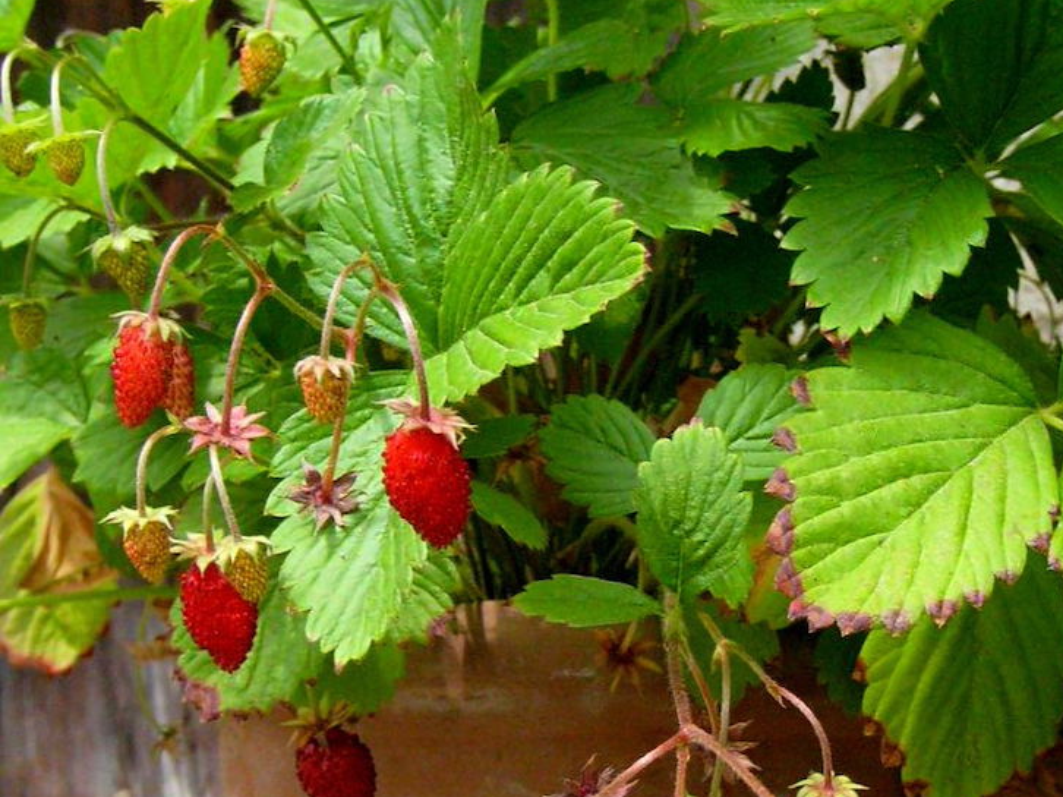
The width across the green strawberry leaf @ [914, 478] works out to 0.043 metres.
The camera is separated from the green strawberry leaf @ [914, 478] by 0.419 metres.
